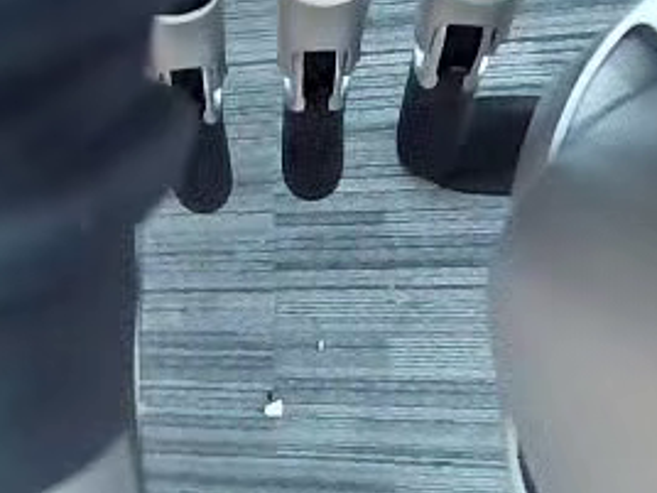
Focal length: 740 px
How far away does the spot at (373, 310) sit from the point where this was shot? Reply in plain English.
I'd say 591 millimetres.
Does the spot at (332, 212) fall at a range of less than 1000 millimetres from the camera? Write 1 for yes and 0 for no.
1
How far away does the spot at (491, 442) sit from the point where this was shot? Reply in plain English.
I'd say 573 millimetres.
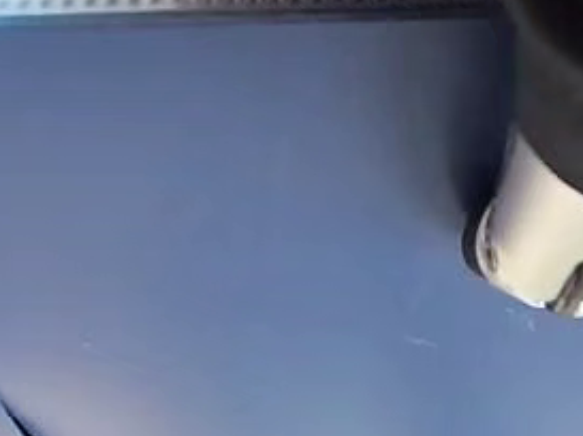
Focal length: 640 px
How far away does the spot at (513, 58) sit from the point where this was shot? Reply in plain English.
I'd say 77 millimetres.
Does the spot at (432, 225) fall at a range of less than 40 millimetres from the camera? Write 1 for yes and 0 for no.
0
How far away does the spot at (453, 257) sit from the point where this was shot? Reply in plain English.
I'd say 105 millimetres.
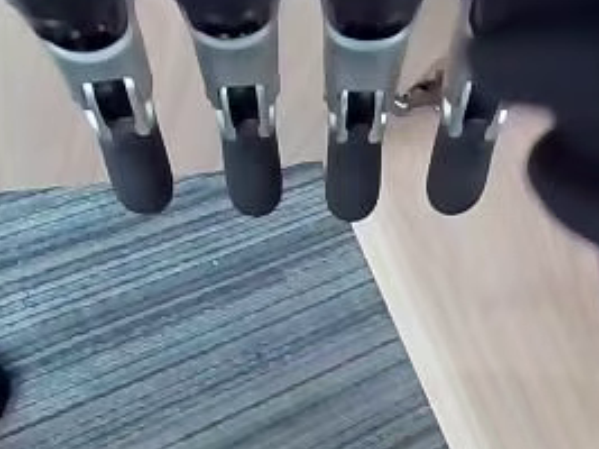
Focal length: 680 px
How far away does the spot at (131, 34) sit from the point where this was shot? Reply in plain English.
I'd say 123 millimetres.
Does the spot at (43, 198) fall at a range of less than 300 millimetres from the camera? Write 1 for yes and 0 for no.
0
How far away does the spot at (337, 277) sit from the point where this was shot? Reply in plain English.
I'd say 666 millimetres.
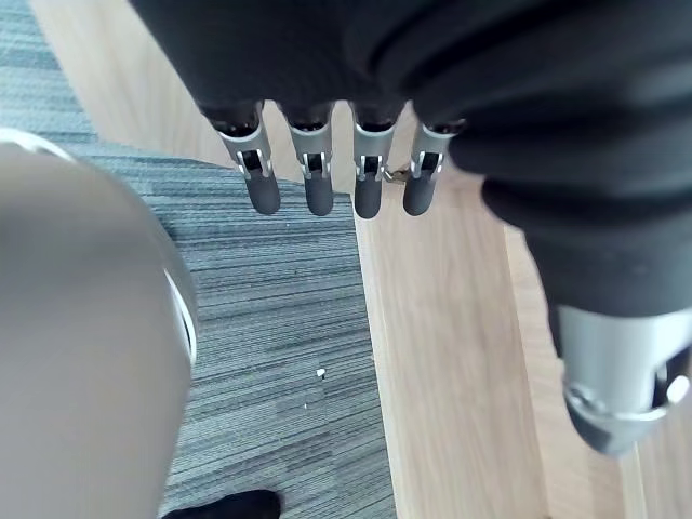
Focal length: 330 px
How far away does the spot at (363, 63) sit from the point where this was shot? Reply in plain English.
I'd say 54 millimetres.
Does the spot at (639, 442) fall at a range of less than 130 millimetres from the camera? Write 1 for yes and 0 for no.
0
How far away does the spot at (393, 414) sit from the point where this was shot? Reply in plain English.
I'd say 645 millimetres.
